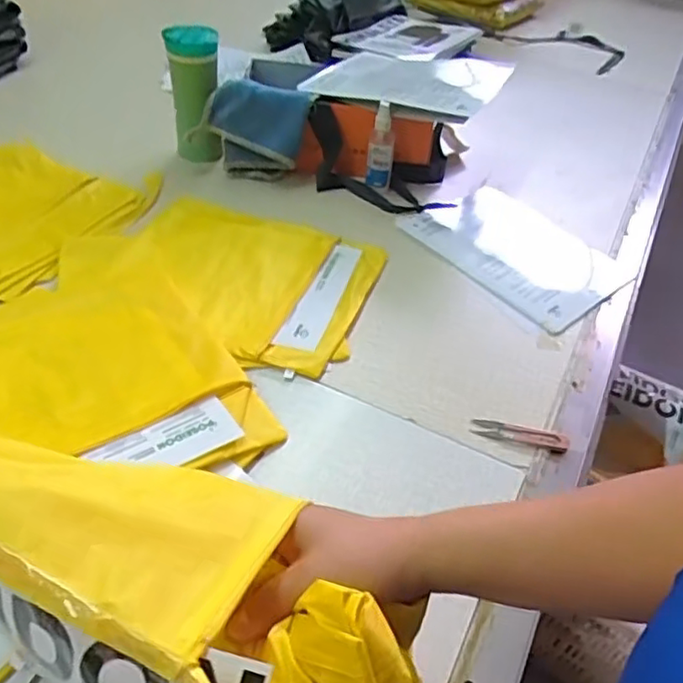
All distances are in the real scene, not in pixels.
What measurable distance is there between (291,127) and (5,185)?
16.02 inches

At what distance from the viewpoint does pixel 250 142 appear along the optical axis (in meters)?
0.953

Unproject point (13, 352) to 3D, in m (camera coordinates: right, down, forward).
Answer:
(-0.344, 0.011, 0.691)

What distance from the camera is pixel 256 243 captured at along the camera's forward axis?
0.867 m

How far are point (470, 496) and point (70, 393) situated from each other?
0.414 meters

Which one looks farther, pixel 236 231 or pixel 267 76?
pixel 267 76

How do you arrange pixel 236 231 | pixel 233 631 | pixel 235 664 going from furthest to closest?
pixel 236 231 → pixel 233 631 → pixel 235 664

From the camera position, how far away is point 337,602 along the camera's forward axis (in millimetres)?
300

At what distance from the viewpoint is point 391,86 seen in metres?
0.989

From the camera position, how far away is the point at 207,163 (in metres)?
0.993

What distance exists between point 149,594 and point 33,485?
8.0cm

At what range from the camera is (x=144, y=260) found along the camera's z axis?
81.3 centimetres

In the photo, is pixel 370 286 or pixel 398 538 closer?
pixel 398 538

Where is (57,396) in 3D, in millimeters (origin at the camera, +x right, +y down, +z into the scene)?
(-283, 55, 654)

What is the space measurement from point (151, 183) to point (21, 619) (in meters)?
0.761

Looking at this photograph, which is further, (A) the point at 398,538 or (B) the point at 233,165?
(B) the point at 233,165

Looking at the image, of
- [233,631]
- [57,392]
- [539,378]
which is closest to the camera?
[233,631]

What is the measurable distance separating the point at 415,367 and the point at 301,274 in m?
0.208

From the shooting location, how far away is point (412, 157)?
1.015 meters

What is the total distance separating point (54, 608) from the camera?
28.2 centimetres

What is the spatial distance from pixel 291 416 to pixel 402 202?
1.556 ft

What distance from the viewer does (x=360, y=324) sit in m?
0.781

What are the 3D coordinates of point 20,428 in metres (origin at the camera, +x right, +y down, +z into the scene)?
(-0.303, 0.083, 0.622)
